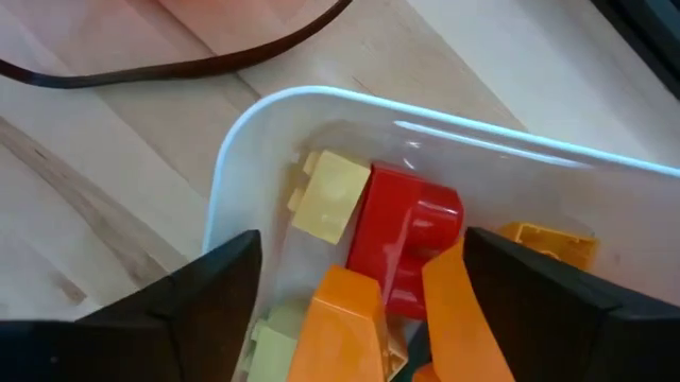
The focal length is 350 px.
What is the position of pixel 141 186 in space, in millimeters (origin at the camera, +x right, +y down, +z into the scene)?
(-100, -2, 175)

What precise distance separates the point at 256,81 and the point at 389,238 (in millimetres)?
95

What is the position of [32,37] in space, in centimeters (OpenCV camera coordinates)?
(-14.8, -7.4, 16.6)

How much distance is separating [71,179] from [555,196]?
0.236 meters

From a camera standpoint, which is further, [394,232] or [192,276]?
[394,232]

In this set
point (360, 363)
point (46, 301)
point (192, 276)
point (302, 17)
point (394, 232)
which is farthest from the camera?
point (46, 301)

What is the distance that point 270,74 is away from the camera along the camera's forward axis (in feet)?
0.528

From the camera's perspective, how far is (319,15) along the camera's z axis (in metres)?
0.154

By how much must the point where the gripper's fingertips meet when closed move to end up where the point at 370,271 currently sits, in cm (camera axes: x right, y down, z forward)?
(0.2, 1.4, 2.8)

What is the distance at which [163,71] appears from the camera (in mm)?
163

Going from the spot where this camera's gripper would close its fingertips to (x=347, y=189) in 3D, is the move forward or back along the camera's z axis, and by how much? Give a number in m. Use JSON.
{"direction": "forward", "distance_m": 0.023}

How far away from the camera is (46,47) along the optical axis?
0.546 feet

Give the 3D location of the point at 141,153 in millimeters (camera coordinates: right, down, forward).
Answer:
(-98, -18, 172)

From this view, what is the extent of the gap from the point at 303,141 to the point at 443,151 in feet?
0.202

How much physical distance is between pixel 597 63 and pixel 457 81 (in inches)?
2.38

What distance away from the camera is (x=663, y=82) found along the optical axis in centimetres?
14.8

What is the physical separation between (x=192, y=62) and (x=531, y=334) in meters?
0.169

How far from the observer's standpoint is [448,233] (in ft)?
0.444

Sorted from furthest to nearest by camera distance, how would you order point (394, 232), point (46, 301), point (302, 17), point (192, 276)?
point (46, 301), point (302, 17), point (394, 232), point (192, 276)

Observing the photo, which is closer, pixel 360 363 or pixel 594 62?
pixel 360 363

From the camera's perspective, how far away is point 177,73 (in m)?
0.163

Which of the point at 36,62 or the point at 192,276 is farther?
the point at 36,62

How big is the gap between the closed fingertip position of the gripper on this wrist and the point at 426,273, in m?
0.036

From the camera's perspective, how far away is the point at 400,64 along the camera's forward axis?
156 mm

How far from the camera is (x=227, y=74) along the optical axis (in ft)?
0.533

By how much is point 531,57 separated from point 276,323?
0.161 m

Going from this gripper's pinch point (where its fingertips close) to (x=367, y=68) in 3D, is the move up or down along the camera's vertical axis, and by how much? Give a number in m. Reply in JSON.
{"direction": "up", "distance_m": 0.074}
